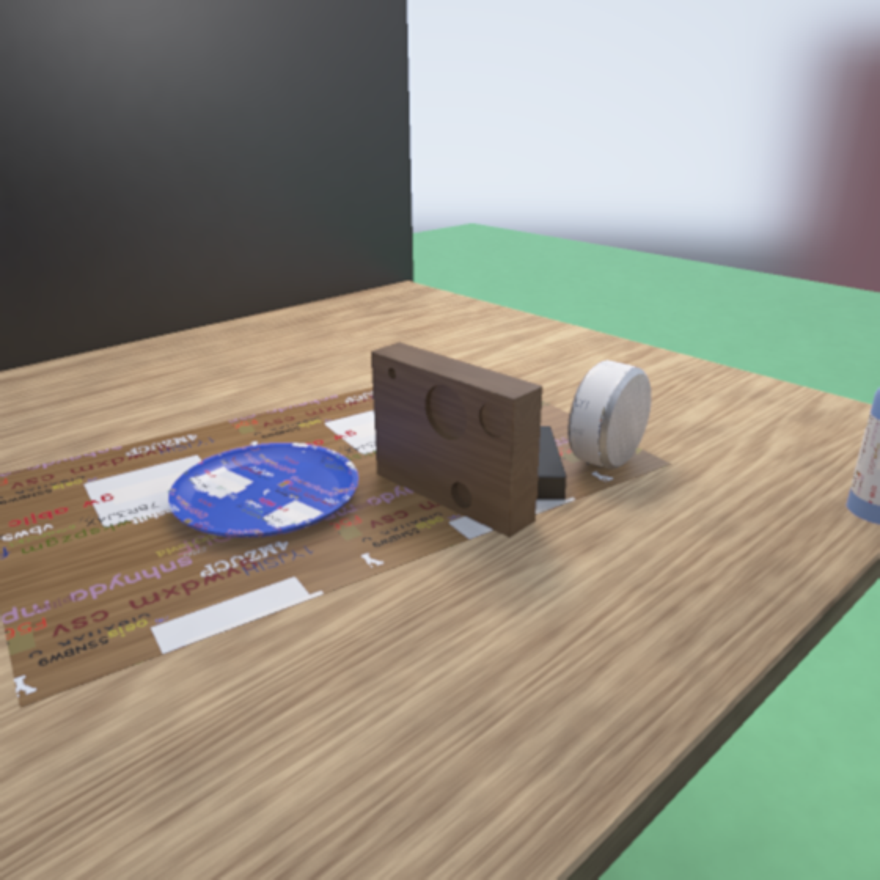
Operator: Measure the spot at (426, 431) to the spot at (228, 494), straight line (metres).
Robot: 0.16 meters
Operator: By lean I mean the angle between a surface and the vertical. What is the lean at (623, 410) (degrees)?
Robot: 0 deg
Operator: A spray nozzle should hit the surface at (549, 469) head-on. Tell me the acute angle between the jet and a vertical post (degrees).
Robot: 2 deg
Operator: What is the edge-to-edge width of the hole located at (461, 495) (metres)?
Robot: 0.02 meters
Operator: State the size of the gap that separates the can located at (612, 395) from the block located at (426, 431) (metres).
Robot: 0.07 meters
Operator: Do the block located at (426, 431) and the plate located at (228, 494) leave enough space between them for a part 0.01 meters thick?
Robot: Yes
